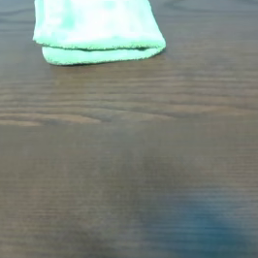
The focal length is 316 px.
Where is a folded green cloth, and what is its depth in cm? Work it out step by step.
Pixel: (97, 26)
Opposite edges: (34, 30), (156, 22)
Size in the image = √((156 − 34)² + (30 − 22)²) = 122 px
Actual size ≈ 14.9 cm
Depth = focal length × actual size / size in the image = 316 × 14.9 / 122 = 38.6 cm
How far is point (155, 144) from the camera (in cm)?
28.8
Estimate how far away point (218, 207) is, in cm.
23.9
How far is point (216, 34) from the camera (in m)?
0.406
